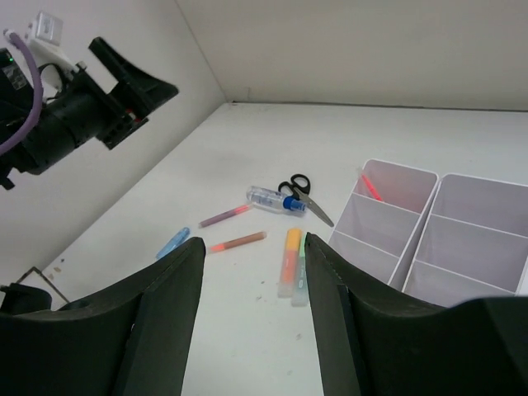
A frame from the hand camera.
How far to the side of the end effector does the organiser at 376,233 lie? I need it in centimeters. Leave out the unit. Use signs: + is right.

16

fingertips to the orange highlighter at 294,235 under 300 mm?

no

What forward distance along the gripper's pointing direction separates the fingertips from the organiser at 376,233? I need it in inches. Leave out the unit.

7

